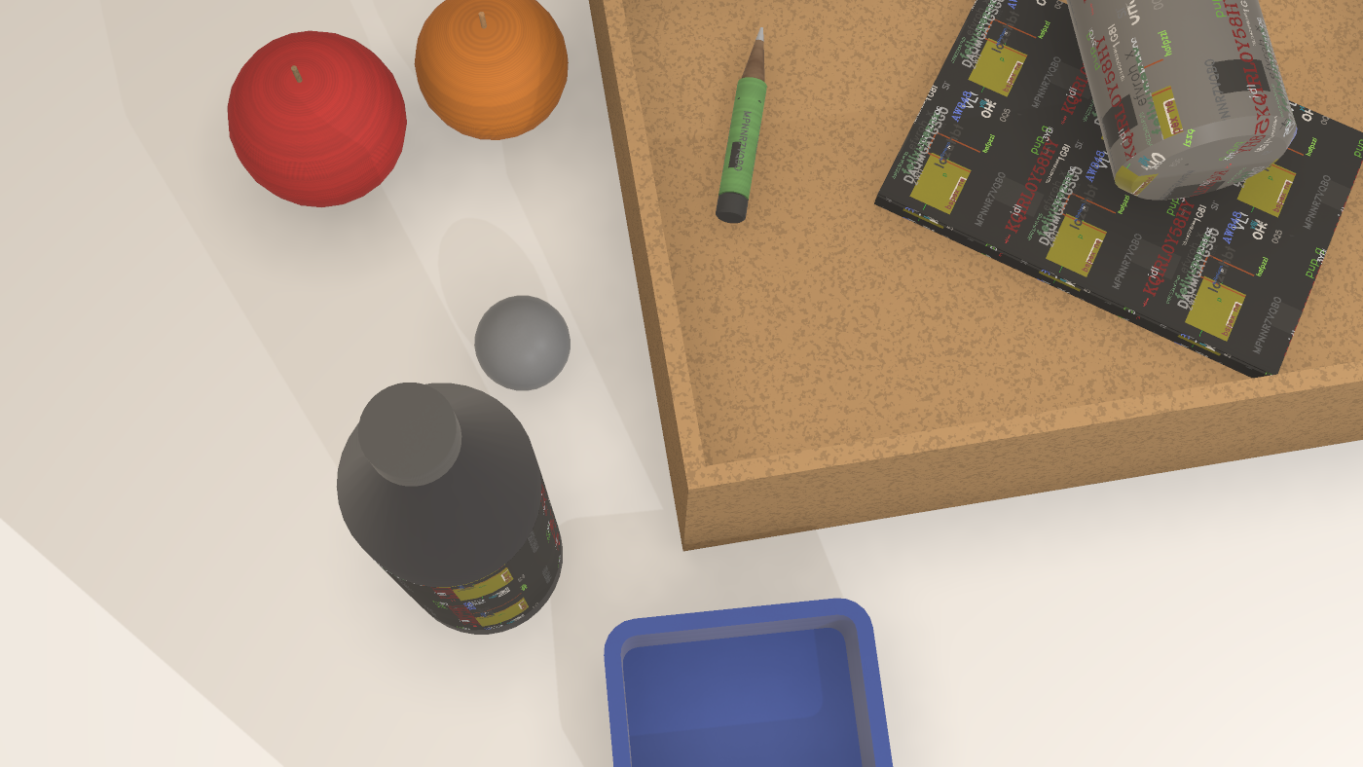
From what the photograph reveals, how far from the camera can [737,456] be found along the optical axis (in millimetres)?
659

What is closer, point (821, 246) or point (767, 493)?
point (767, 493)

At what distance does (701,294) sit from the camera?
682 millimetres

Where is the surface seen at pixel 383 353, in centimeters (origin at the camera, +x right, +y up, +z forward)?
(-13.8, 1.4, 67.4)

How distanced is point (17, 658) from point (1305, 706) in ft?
1.828

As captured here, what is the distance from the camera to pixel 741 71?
0.717 m

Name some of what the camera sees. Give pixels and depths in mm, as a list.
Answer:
- marker (743,138): 690 mm

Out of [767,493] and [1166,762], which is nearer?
[767,493]

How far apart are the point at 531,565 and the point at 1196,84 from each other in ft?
1.130

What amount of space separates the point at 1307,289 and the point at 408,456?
1.456ft

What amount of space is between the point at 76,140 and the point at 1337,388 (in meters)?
0.574

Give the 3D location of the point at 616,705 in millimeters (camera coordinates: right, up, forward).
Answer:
(-26, -129, 588)

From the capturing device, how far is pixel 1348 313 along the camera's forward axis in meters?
0.684

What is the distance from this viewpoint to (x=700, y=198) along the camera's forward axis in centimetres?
69.7

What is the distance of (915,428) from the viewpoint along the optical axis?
0.664 meters

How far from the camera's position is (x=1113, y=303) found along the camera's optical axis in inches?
26.53

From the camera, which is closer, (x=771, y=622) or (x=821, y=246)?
(x=771, y=622)

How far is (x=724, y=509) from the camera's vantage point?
578 mm
